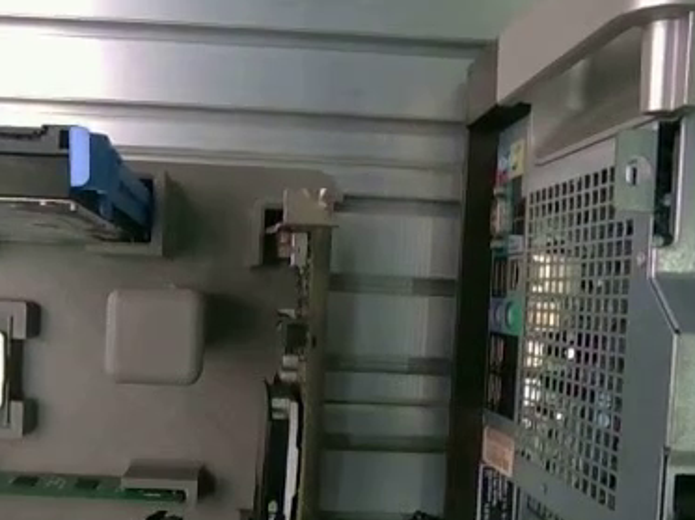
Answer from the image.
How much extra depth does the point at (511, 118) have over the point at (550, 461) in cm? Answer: 5.7
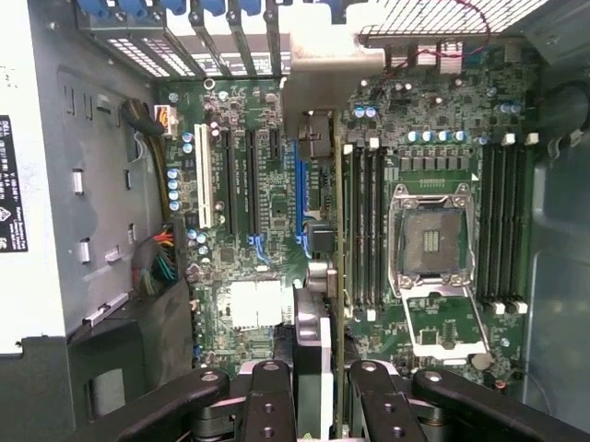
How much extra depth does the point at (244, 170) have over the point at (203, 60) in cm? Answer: 5.6
